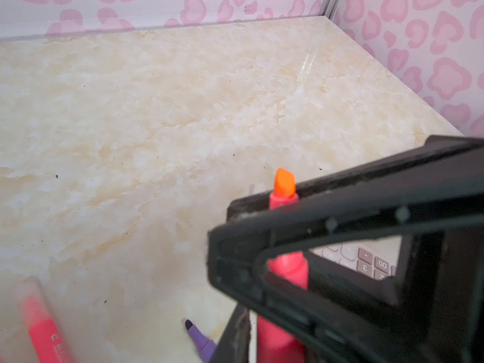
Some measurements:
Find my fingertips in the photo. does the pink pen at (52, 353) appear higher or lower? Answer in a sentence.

In the photo, the pink pen at (52, 353) appears lower than the fingertips.

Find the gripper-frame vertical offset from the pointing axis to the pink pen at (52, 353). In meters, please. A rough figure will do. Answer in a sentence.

In the gripper's own frame, the vertical correction needed to align with the pink pen at (52, 353) is 0.12 meters down.

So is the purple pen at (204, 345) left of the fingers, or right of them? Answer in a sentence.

The lateral correction needed for the purple pen at (204, 345) is to the left.

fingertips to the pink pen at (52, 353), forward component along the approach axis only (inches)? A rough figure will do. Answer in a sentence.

In the pointing direction, the distance still to close between the jaws and the pink pen at (52, 353) is 2 inches.

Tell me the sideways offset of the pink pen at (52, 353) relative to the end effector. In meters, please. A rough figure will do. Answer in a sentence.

Relative to the jaws, the side-to-side position of the pink pen at (52, 353) is 0.16 meters left.

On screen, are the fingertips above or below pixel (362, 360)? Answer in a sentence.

The fingertips appear above pixel (362, 360) in the picture.

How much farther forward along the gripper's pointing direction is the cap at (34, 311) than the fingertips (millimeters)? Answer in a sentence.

Depth-wise, along the approach, the cap at (34, 311) lies in front of the fingers by 79 millimeters.

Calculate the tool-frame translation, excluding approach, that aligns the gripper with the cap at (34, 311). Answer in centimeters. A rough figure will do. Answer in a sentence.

Aligning the claw with the cap at (34, 311) in the end effector's frame takes 19 centimeters left and 10 centimeters down.

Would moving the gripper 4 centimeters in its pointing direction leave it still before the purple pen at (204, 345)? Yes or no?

yes

